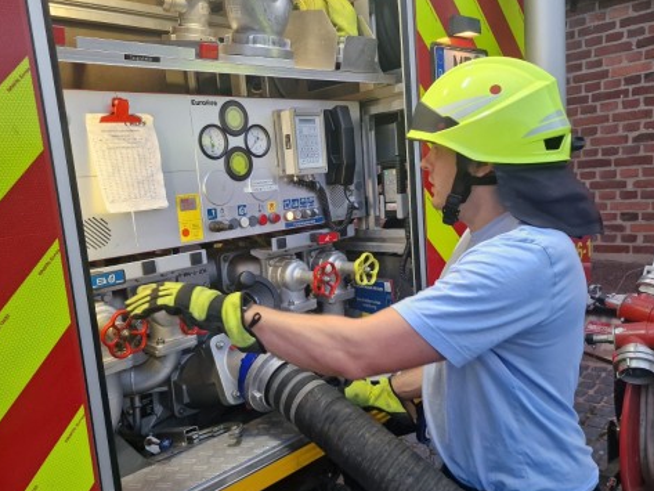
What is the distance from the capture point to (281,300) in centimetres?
242

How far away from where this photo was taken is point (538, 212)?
1.50 m

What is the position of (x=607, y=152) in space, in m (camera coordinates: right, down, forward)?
(2.57, -0.85, 5.68)

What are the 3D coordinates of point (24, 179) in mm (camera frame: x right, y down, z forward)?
(-634, -139, 1226)

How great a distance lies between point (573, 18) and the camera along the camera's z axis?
5.76m

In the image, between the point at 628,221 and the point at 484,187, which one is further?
the point at 628,221

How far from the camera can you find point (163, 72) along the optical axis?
7.94ft

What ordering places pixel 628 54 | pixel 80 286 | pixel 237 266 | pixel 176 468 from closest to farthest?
1. pixel 80 286
2. pixel 176 468
3. pixel 237 266
4. pixel 628 54

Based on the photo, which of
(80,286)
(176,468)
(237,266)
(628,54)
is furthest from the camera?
(628,54)

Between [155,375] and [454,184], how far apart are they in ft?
3.86

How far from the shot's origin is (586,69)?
573 centimetres

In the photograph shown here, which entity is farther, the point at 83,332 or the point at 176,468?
the point at 176,468

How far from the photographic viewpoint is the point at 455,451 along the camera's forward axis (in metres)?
1.64

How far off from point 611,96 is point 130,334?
522 centimetres

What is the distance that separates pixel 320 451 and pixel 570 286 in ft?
3.36

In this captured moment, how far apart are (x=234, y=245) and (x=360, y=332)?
1175 mm

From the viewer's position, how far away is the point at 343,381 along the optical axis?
235cm

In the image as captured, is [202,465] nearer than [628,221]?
Yes

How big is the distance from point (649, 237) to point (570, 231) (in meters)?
4.62

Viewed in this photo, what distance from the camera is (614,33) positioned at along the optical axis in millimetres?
5510

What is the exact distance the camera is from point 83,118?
1789mm

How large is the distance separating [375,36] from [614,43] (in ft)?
12.5

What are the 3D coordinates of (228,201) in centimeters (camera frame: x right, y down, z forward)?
(-36, -16, 219)
